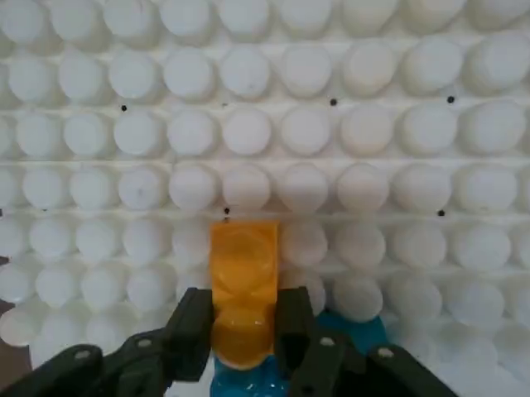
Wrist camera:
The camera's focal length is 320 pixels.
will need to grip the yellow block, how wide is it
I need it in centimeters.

About 2.6 centimetres

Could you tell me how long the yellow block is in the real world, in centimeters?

About 5.8 centimetres

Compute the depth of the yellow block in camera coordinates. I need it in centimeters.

About 12.7 centimetres

